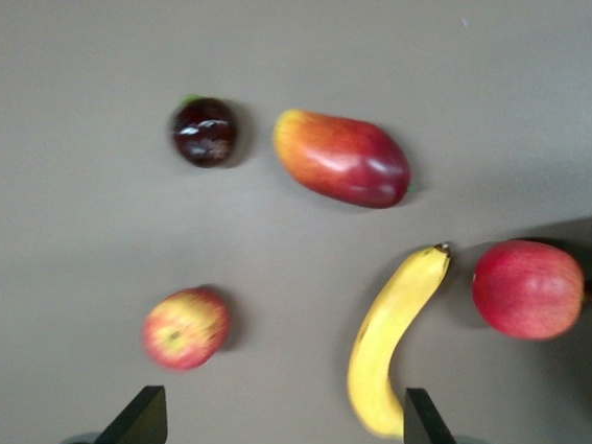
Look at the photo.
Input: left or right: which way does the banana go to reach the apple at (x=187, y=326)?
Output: left
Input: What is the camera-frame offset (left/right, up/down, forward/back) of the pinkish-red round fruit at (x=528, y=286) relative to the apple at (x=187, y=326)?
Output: right: 26.5 cm / up: 4.1 cm / back: 7.1 cm
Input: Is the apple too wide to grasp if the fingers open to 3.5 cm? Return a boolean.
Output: true
